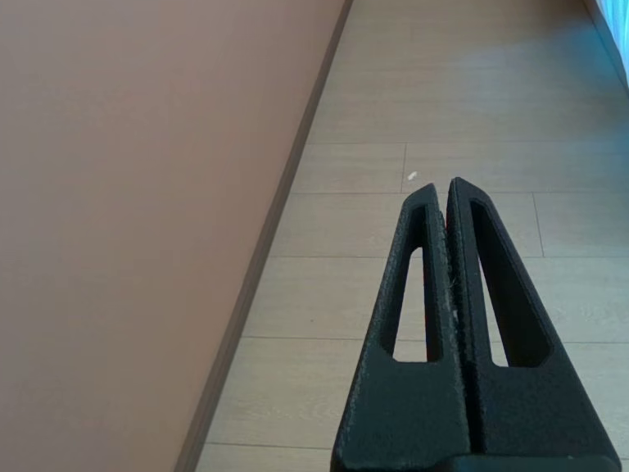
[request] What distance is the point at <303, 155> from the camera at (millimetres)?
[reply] It's roughly 1368mm from the lens.
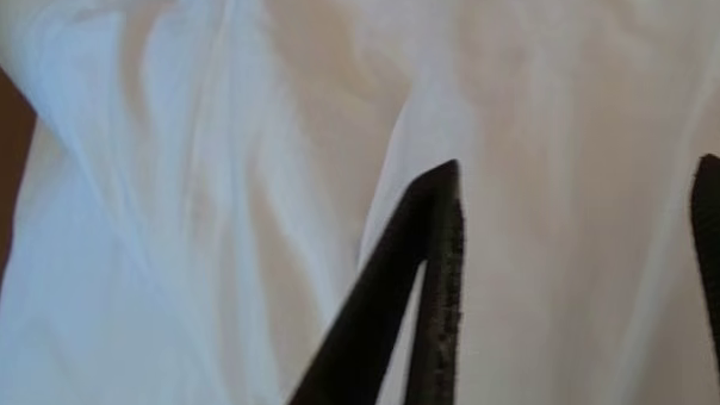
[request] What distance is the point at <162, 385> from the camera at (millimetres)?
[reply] It's roughly 466mm from the lens.
